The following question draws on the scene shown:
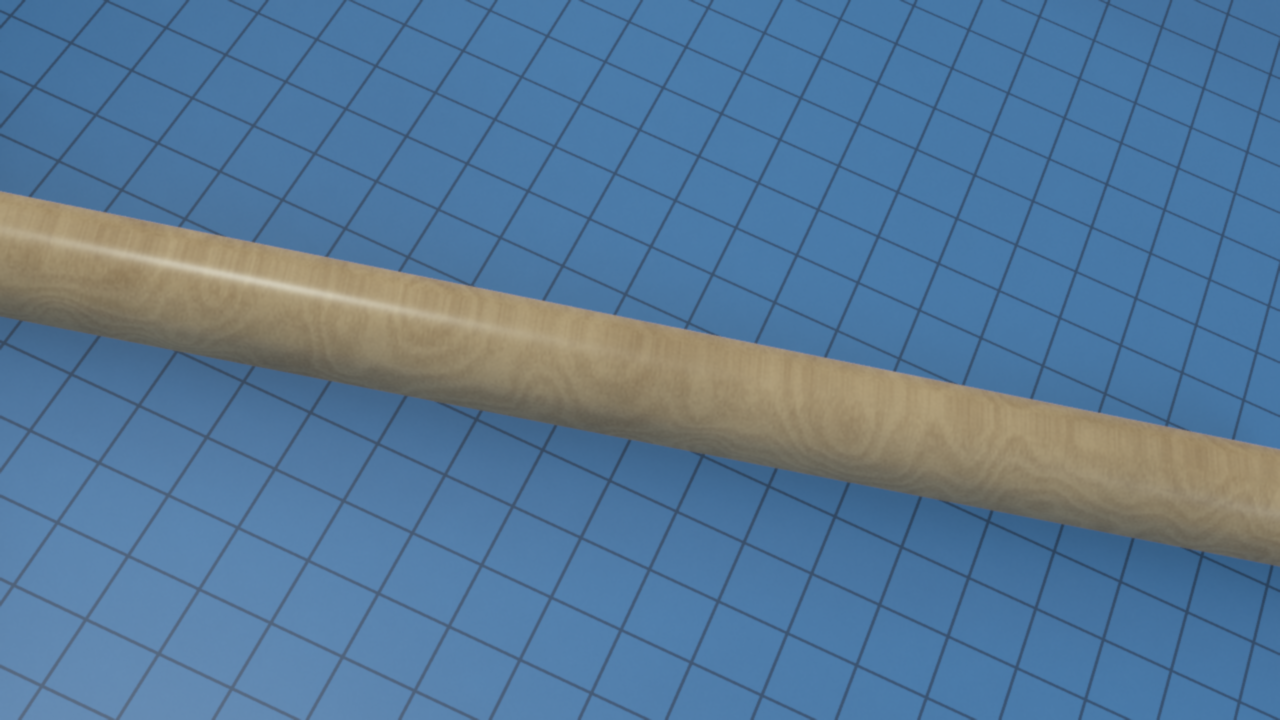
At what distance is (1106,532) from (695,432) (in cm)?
9.1

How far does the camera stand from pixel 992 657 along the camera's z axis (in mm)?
416

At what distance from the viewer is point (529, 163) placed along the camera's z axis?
1.525 ft

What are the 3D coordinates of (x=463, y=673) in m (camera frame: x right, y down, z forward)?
(-0.034, 0.060, 0.391)

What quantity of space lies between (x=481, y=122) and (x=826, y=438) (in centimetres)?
11.7

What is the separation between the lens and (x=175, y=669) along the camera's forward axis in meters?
0.380

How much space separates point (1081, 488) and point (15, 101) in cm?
24.5

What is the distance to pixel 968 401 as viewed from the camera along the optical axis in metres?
0.419

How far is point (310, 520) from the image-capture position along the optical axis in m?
0.403

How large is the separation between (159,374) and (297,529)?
0.148 ft

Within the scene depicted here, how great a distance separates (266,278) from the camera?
0.402m

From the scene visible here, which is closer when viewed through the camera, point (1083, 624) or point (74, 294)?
point (74, 294)

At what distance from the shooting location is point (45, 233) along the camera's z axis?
1.305ft

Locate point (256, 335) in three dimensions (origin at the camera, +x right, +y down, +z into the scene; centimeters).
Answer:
(-7.6, -0.5, 40.2)

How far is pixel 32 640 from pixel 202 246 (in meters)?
0.083

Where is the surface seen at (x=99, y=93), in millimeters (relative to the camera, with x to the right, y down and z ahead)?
(-120, -59, 452)

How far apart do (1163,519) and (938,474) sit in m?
0.049

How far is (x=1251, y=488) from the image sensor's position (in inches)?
16.63

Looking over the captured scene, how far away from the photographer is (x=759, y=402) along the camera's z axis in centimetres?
41.1
